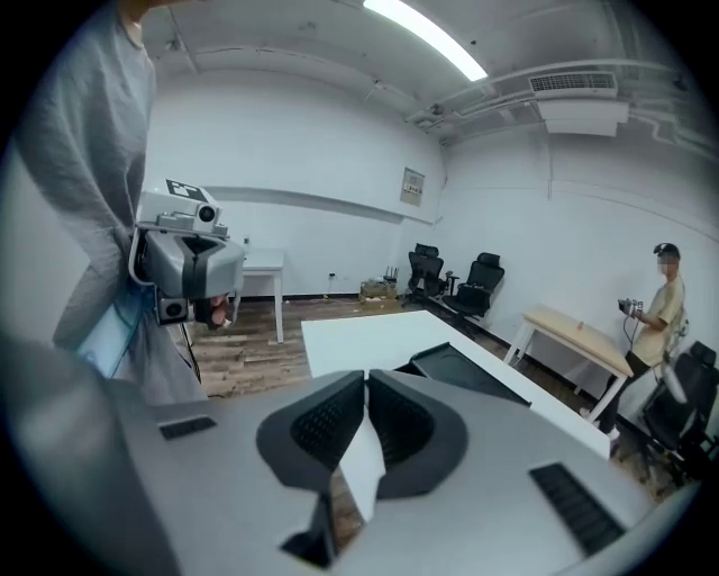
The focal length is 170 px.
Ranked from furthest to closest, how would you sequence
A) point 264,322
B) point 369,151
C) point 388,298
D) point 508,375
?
point 388,298 → point 369,151 → point 264,322 → point 508,375

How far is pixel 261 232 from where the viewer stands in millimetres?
1815

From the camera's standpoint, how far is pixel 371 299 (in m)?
2.47

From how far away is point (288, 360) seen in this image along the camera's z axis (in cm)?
124.7

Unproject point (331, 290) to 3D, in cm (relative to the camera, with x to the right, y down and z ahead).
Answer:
(-49.2, 7.9, 250.6)

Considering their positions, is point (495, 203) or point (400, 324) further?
point (495, 203)

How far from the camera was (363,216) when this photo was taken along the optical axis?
231.7cm

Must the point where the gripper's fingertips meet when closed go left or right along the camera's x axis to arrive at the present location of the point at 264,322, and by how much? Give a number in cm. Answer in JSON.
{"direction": "left", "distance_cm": 108.5}

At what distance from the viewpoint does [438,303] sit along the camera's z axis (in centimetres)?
275.2

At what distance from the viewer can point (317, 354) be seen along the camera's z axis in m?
0.41

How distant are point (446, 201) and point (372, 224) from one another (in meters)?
1.38

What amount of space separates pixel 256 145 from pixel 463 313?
3044mm

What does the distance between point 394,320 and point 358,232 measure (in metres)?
1.94

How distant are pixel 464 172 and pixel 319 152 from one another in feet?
7.12

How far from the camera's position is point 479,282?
1.98 metres

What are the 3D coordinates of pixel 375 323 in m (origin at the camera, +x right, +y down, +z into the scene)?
(0.041, 0.139, 0.613)

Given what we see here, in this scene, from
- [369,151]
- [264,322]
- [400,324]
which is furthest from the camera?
[369,151]

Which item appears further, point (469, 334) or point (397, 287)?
point (397, 287)

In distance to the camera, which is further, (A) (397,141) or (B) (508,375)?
(A) (397,141)

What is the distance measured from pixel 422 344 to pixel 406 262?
245.8 cm

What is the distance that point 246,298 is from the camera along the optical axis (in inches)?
77.78

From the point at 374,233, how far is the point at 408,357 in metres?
2.25

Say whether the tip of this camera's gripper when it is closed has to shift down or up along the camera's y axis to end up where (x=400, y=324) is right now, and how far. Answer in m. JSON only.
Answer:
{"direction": "down", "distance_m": 0.097}

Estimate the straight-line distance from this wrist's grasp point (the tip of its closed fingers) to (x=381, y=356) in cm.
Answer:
37.6

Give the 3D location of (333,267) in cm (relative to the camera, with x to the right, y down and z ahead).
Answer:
(-45.3, -26.3, 238.7)

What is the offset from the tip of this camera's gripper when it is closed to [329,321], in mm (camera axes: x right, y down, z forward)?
(-115, 71, 470)

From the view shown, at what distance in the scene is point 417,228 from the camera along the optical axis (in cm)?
271.1
